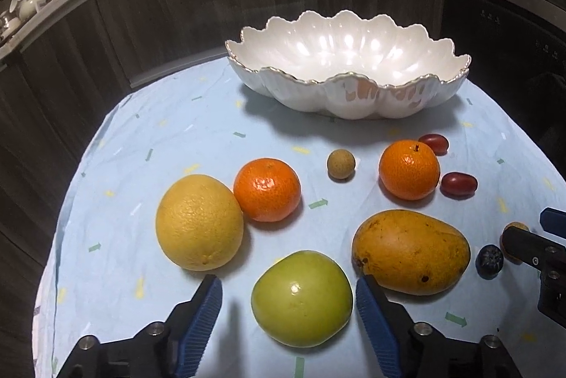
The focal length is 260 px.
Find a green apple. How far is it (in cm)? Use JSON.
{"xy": [301, 299], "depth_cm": 10.1}
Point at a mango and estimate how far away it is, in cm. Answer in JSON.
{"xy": [412, 252], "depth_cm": 11.7}
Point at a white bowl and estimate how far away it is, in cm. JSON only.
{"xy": [348, 66], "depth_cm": 30.8}
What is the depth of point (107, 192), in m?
0.209
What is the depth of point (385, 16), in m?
0.288
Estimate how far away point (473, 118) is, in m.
0.225
